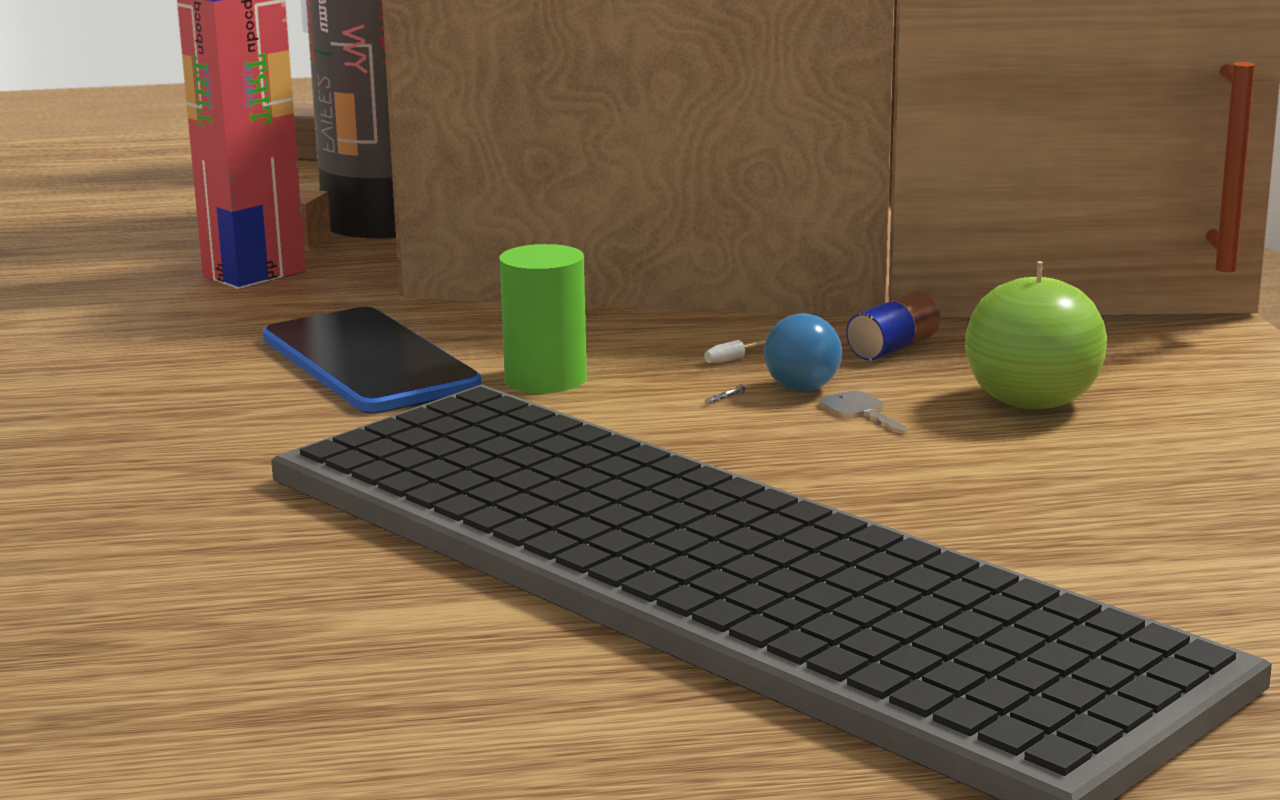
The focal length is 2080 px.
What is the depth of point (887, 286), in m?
1.20
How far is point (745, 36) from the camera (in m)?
1.13
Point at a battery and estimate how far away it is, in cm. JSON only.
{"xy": [892, 325], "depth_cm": 110.1}
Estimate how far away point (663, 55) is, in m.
1.14
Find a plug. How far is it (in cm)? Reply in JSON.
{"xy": [731, 351], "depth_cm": 110.5}
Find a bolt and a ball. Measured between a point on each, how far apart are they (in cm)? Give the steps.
Bolt: at (726, 394), depth ≈ 105.6 cm
Ball: at (802, 352), depth ≈ 104.2 cm
Difference across the image ≈ 4.3 cm
Depth difference = 105.6 - 104.2 = 1.4 cm
Distance = √(difference across the image² + depth difference²) = √(4.3² + 1.4²) = 4.5 cm
